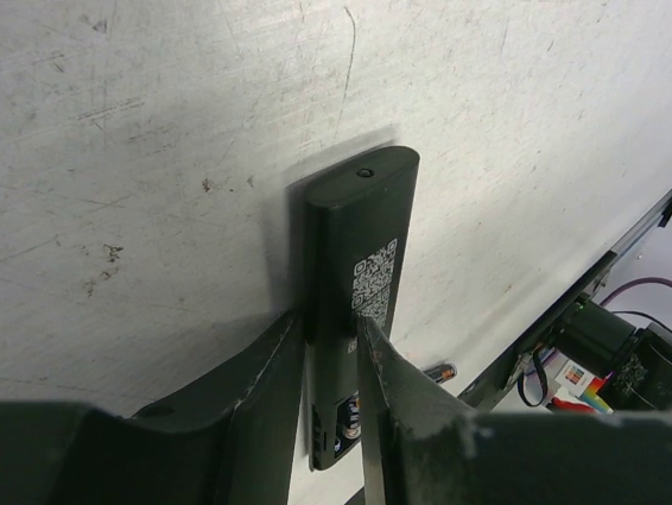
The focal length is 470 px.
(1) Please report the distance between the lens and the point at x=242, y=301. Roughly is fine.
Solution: 0.13 m
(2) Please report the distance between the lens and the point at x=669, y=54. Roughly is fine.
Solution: 0.28 m
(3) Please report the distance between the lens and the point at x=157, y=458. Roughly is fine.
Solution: 0.05 m
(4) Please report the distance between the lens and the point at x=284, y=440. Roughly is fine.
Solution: 0.11 m
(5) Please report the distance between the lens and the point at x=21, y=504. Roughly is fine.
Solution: 0.03 m
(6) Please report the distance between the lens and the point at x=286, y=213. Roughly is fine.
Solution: 0.12 m
